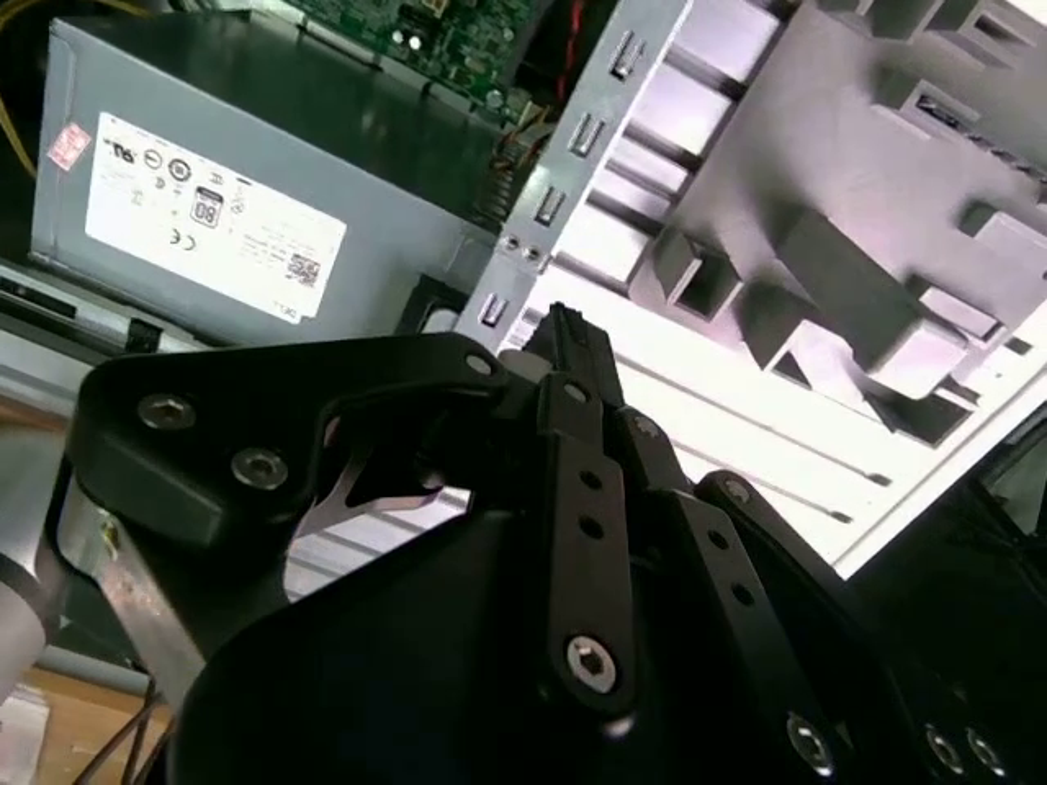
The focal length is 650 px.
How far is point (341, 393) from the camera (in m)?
0.095
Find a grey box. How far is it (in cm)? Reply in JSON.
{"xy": [234, 89], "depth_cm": 20.0}
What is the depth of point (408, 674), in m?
0.064
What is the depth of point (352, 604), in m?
0.069
